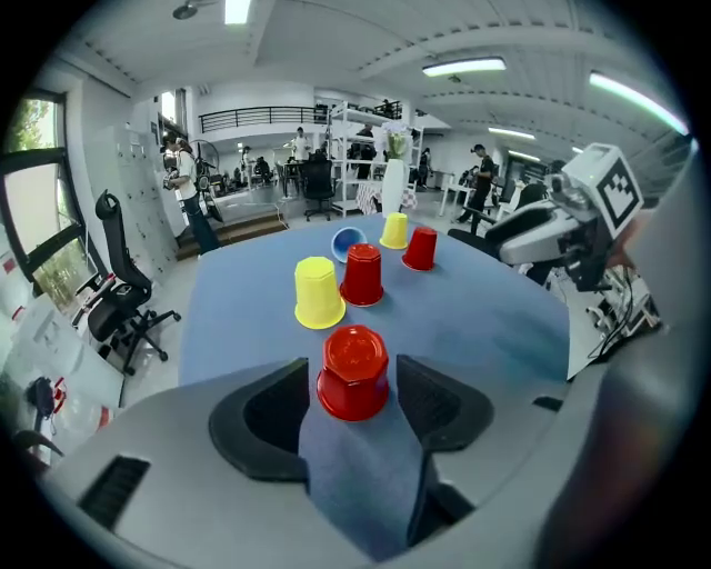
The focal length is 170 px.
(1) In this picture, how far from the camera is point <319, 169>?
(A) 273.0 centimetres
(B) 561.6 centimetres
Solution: (A)
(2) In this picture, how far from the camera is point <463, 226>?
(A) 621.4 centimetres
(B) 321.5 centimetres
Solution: (B)
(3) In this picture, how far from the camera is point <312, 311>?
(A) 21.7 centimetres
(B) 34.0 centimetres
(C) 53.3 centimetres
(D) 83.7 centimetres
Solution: (A)
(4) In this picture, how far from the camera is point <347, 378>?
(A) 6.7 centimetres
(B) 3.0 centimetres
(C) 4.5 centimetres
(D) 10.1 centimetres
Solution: (D)
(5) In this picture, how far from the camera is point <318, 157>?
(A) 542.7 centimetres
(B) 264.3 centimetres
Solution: (B)
